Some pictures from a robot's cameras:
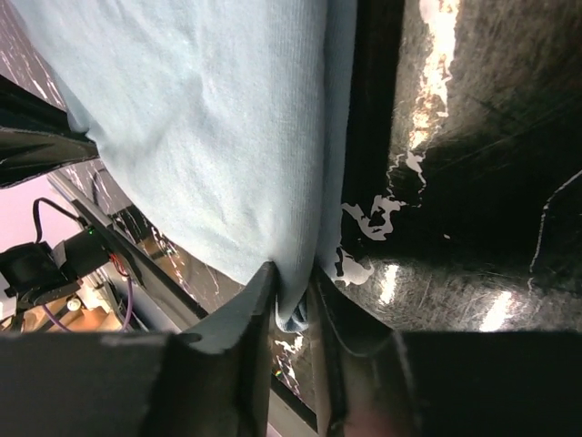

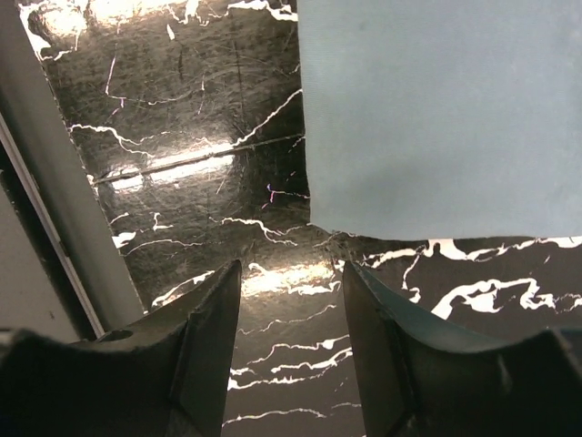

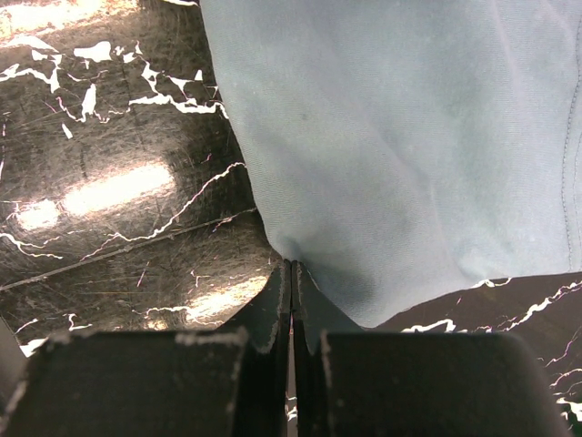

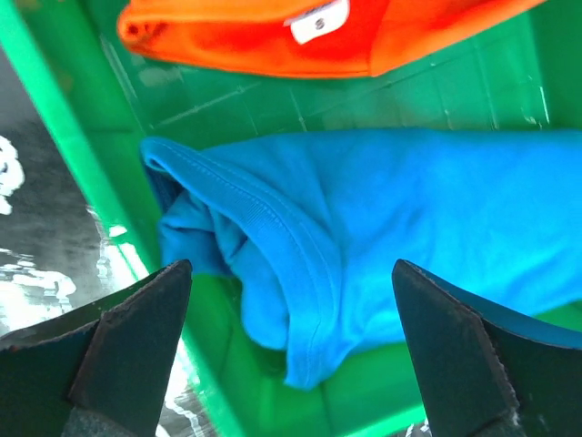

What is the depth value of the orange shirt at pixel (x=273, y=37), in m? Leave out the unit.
0.164
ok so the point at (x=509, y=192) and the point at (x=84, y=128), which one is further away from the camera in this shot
point at (x=509, y=192)
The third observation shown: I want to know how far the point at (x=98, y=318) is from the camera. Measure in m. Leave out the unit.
0.180
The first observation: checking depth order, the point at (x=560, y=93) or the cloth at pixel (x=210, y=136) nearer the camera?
point at (x=560, y=93)
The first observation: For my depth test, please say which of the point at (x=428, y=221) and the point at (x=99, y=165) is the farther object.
point at (x=99, y=165)
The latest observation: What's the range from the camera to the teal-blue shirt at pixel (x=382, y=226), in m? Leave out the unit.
0.165
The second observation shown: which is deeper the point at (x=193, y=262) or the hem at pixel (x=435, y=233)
point at (x=193, y=262)
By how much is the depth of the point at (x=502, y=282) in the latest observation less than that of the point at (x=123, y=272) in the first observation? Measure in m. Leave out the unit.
0.400
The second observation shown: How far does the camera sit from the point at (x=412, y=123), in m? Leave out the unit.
0.150
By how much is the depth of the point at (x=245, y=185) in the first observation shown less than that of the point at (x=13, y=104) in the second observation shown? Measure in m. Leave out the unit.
0.029
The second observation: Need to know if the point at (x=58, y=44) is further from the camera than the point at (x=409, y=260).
no
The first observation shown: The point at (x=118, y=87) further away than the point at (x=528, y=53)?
yes
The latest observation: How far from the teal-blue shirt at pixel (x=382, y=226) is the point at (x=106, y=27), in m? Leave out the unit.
0.170
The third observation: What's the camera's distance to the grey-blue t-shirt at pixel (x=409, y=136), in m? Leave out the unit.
0.177
